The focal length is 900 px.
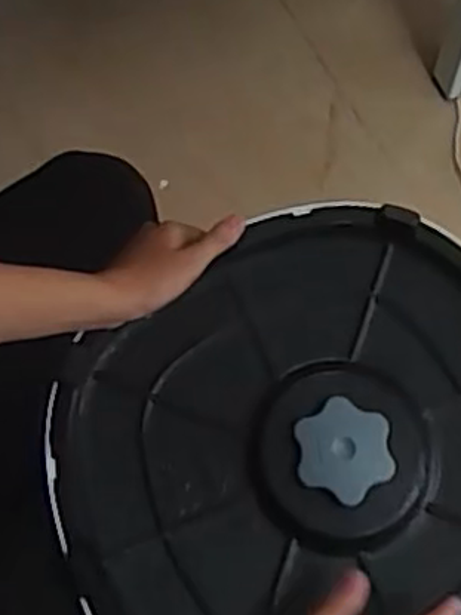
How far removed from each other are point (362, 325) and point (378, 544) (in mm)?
168

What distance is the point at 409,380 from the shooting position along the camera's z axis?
29.37 inches

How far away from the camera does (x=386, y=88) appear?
136.2cm

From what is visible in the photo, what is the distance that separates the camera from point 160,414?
0.742m

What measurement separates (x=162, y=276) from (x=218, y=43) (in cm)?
77.0

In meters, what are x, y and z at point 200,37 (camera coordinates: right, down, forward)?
(-0.045, -0.421, 1.366)

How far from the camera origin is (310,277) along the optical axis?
0.760 meters

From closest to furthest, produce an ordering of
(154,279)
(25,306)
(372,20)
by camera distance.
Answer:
(25,306), (154,279), (372,20)

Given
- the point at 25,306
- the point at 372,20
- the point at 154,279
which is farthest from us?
the point at 372,20

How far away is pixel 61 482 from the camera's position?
0.710 m

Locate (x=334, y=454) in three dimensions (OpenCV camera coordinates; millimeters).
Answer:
(78, 109, 704)

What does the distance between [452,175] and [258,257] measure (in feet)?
2.347

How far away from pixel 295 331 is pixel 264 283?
0.047 m

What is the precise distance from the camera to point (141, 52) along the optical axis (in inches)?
54.48

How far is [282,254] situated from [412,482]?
206mm

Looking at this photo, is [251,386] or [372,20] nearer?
[251,386]

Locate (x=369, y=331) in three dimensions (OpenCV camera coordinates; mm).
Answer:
(114, 18, 756)

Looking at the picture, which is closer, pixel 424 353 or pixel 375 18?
pixel 424 353

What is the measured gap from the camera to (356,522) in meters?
0.714

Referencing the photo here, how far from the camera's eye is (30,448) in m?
0.707

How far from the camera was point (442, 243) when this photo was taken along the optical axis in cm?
75.4

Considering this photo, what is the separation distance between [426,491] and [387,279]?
0.168m
